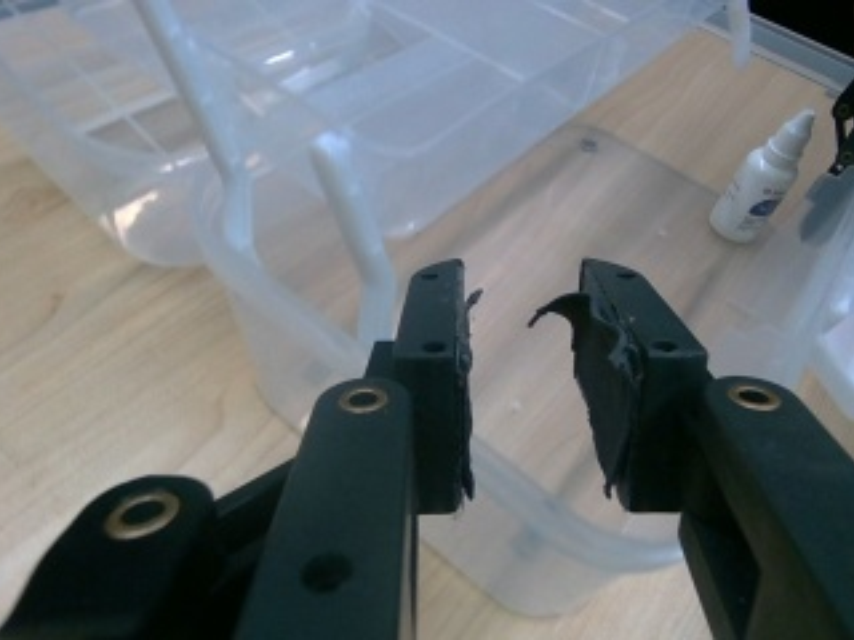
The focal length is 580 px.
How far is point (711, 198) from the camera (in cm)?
39.2
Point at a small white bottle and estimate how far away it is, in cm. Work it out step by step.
Position in the image: (748, 201)
Edges: (726, 235), (809, 111)
Apparent size = sqrt((809 - 726)^2 + (235 - 111)^2) = 149 px
True size ≈ 8.2 cm
Depth = focal length * true size / apparent size = 580 * 8.2 / 149 = 31.9 cm
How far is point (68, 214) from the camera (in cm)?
29.8
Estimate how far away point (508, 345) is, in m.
0.290
